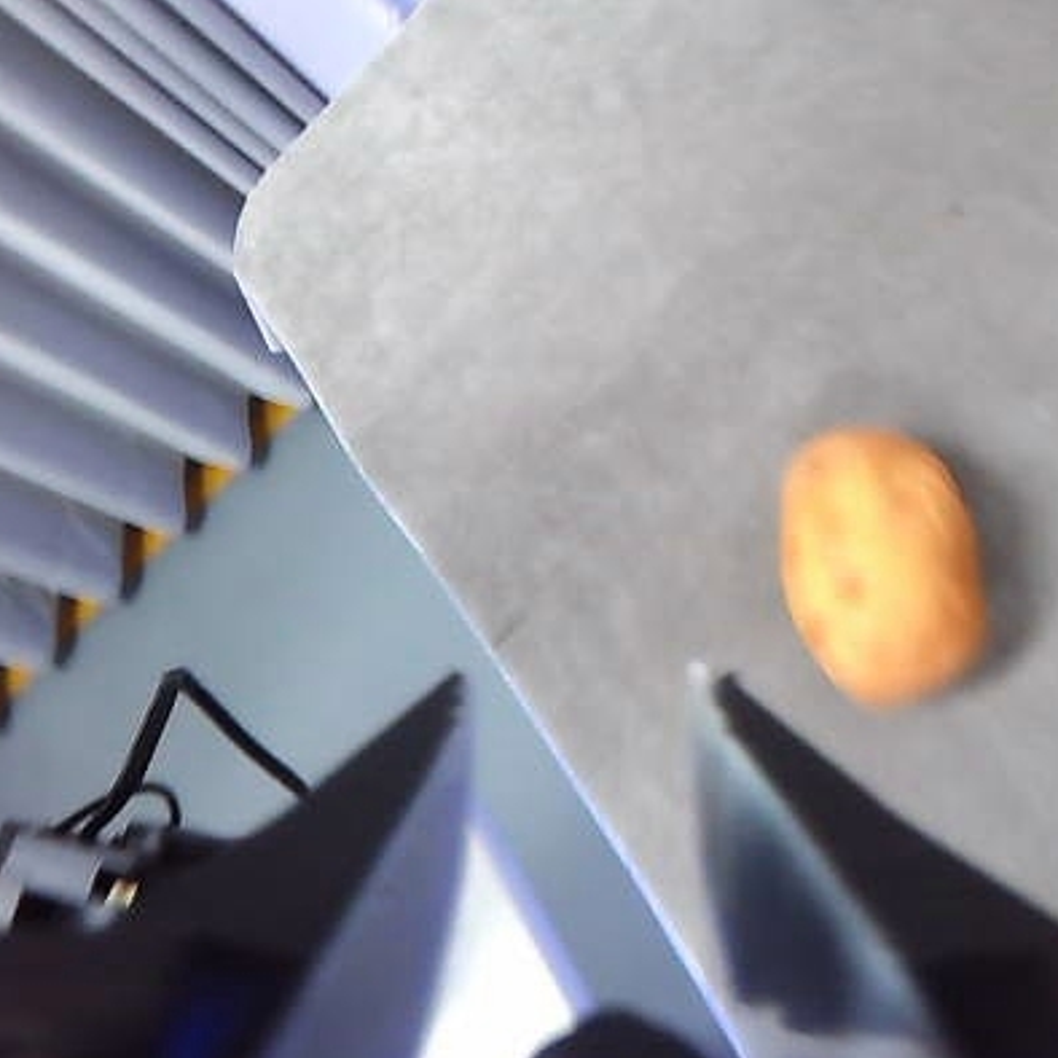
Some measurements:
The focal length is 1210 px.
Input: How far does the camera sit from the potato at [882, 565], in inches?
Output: 14.6 in.
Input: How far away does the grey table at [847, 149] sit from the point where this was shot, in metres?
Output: 0.497 m, roughly.
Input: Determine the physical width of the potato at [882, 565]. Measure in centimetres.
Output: Around 6.4 cm across.
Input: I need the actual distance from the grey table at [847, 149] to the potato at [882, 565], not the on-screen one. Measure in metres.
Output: Looks like 0.205 m.
